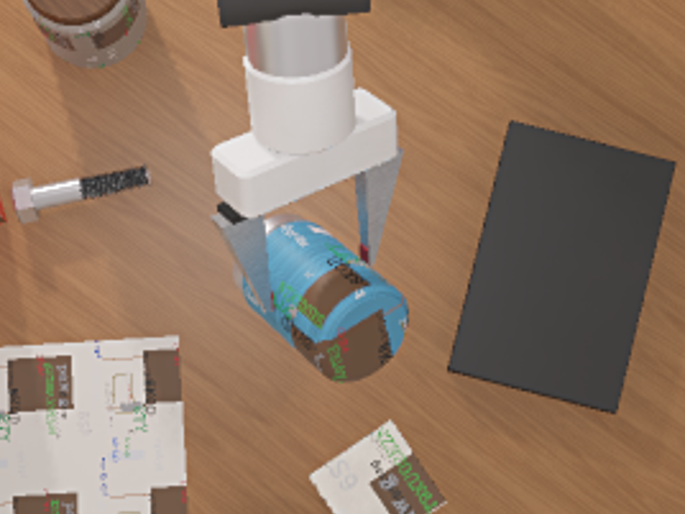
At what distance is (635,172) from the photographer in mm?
1402

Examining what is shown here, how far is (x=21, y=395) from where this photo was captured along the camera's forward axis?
139.0 cm

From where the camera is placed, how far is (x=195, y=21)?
4.706 ft

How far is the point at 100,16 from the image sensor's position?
130.3 centimetres

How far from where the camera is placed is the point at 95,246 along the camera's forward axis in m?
1.408

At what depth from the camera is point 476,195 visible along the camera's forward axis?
1418 millimetres
